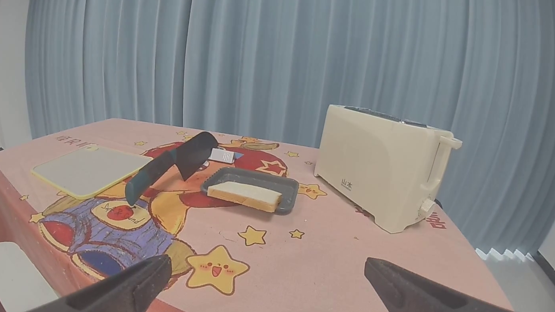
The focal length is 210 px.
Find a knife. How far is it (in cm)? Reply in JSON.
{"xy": [194, 153], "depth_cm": 39.7}
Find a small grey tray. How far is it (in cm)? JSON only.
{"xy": [287, 187], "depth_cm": 37.5}
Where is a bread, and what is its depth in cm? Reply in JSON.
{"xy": [265, 200], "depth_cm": 28.1}
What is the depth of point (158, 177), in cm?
29.1
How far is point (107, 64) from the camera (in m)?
1.30
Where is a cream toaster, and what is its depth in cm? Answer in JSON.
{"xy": [387, 163], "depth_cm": 27.9}
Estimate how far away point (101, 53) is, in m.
1.28
